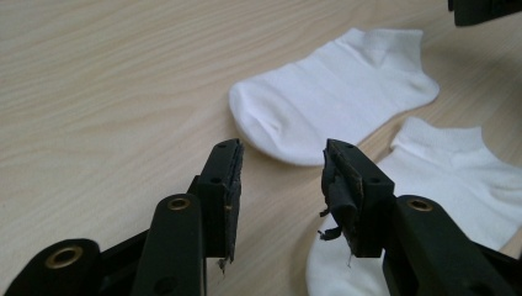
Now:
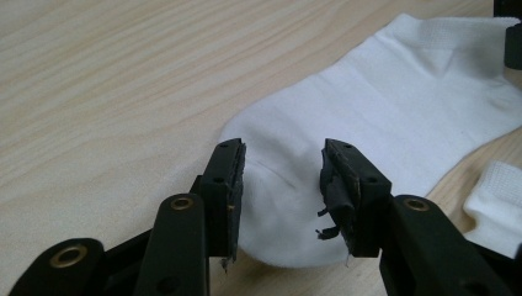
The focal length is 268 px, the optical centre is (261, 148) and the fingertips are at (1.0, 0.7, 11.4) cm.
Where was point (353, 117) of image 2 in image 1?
[318, 89]
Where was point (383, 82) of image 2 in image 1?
[338, 69]
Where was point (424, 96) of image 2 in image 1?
[366, 79]
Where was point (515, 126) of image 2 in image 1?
[428, 100]
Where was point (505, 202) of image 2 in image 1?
[417, 143]
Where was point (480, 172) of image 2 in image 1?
[401, 124]
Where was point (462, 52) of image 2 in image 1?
[391, 52]
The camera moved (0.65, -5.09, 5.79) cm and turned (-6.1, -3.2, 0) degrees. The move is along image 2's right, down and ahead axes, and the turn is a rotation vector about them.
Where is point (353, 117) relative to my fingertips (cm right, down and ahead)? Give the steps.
Same point in image 1: (318, 89)
Lens distortion: small
Without the rotation = (318, 89) rotated by (6.1, 3.2, 0) degrees = (336, 57)
Parallax in y = 57 − 117 = -60 px
Pixels from centre = 57 − 148 = -91 px
Depth = (focal length × move down − pixels from centre × move ahead) ÷ parallax = (268 × (-5.09) − (-91) × 5.79) ÷ (-60) = (-1364.12 − (-526.89)) ÷ (-60) = -837.23 ÷ (-60) = 14.0 cm
Right of the camera = (x − centre x) × depth ÷ focal length = (353 − 261) × 14.0 ÷ 268 = 4.8 cm
Down from the camera = (y − centre y) × depth ÷ focal length = (117 − 148) × 14.0 ÷ 268 = -1.6 cm
From the fingertips = (right, down, depth) − fingertips = (4.8, -1.6, 14.0) − (1.0, 0.7, 11.4) = (3.8, -2.3, 2.6) cm
Between the fingers? no
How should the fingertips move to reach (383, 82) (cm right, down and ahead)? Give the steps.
Same point in image 1: (338, 69)
Lens distortion: small
Without the rotation = (338, 69) rotated by (6.1, 3.2, 0) degrees = (358, 35)
Parallax in y = 35 − 82 = -47 px
Pixels from centre = 35 − 148 = -113 px
Depth = (focal length × move down − pixels from centre × move ahead) ÷ parallax = (268 × (-5.09) − (-113) × 5.79) ÷ (-47) = (-1364.12 − (-654.27)) ÷ (-47) = -709.85 ÷ (-47) = 15.1 cm
Right of the camera = (x − centre x) × depth ÷ focal length = (383 − 261) × 15.1 ÷ 268 = 6.9 cm
Down from the camera = (y − centre y) × depth ÷ focal length = (82 − 148) × 15.1 ÷ 268 = -3.7 cm
From the fingertips = (right, down, depth) − fingertips = (6.9, -3.7, 15.1) − (1.0, 0.7, 11.4) = (5.9, -4.4, 3.7) cm
Between the fingers? no
